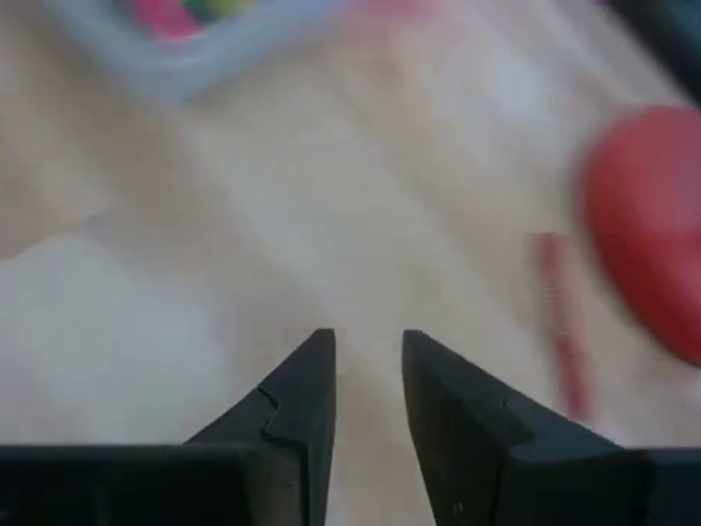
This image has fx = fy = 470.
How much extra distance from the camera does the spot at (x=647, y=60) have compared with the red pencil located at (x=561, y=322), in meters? The spot at (x=647, y=60) is 0.116 metres farther back.
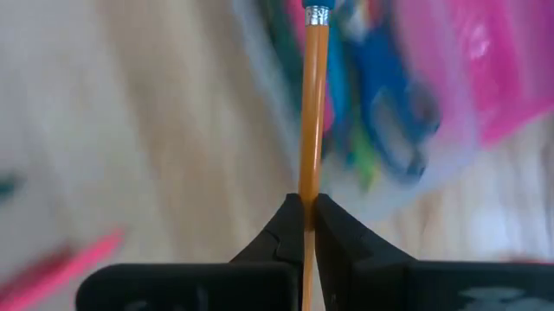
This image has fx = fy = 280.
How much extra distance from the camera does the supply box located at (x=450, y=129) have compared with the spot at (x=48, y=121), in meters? The supply box located at (x=450, y=129) is 0.061 metres farther back.
